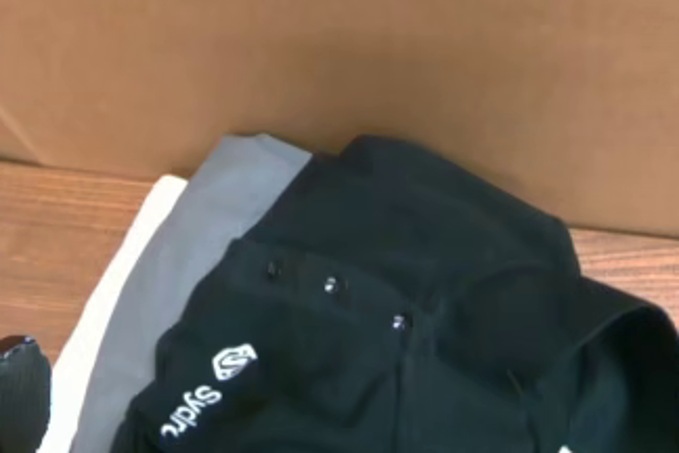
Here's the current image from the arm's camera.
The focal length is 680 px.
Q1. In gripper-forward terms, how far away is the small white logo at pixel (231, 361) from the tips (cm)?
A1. The small white logo at pixel (231, 361): 17.8 cm.

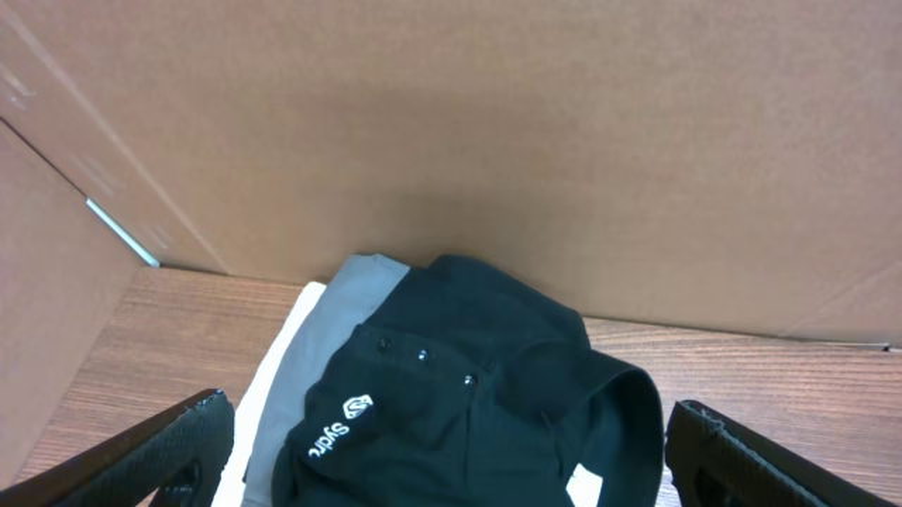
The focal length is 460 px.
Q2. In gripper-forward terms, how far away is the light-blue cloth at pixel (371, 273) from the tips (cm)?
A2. The light-blue cloth at pixel (371, 273): 32.1 cm.

